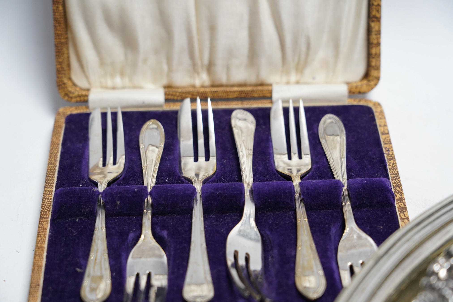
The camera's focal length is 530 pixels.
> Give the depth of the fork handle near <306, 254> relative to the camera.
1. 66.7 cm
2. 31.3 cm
2
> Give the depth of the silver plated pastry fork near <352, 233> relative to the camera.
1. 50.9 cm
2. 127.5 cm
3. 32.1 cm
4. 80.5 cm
3
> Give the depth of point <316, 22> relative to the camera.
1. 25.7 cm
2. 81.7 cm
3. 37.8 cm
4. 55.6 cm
3
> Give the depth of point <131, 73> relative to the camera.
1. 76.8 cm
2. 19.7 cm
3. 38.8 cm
3
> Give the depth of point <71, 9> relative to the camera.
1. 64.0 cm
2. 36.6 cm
2
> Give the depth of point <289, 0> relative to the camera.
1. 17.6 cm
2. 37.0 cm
2
